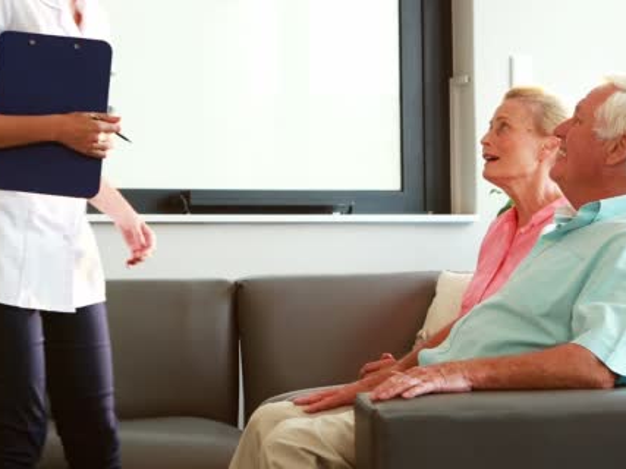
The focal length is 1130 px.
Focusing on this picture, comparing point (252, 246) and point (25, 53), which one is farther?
point (252, 246)

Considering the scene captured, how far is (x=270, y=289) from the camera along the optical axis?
9.77ft

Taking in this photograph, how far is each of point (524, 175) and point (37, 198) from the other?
112cm

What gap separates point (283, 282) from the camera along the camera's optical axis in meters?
2.99

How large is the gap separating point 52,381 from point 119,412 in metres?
0.99

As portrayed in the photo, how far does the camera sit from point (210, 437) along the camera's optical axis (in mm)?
2572

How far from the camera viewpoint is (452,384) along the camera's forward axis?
165 centimetres

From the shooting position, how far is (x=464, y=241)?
3.63 metres

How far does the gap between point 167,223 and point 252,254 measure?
0.91 feet

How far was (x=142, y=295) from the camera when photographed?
9.71 ft

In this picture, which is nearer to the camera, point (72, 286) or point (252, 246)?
point (72, 286)

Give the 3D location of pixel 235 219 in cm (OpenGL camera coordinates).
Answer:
(-23, 5, -339)

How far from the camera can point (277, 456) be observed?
183cm

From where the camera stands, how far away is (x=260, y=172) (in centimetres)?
353

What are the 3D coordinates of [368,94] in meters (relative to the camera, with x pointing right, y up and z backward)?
(0.18, 0.45, -3.65)

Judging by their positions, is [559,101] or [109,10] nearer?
[559,101]

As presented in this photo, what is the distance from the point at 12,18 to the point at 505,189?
117cm

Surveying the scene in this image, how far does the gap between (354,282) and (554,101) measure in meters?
0.79

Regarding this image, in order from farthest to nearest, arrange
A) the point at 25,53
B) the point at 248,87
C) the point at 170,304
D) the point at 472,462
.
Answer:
the point at 248,87, the point at 170,304, the point at 25,53, the point at 472,462

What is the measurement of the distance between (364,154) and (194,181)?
57cm

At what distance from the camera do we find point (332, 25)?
3.60m

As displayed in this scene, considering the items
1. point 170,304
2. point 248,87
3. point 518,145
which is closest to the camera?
point 518,145

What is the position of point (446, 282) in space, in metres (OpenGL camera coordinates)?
(0.35, -0.12, -2.95)
